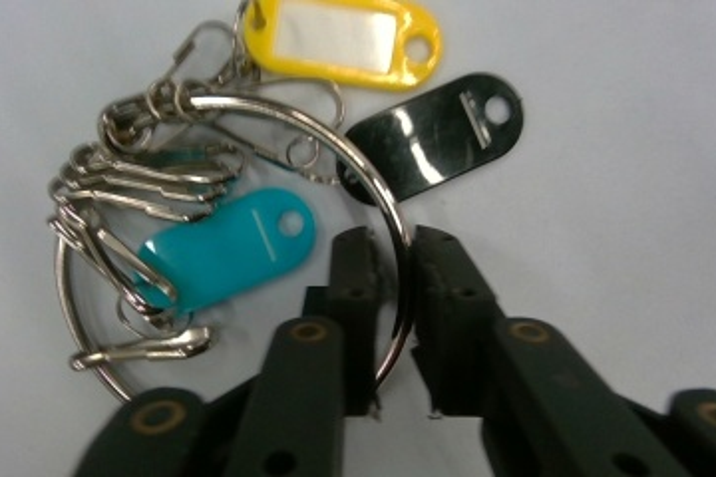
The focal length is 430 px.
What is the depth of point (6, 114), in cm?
11.1
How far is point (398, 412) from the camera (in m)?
0.116
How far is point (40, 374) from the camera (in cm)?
11.8
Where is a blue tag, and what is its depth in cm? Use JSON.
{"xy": [227, 253], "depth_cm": 10.7}
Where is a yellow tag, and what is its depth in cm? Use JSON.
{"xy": [355, 42], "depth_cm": 10.4}
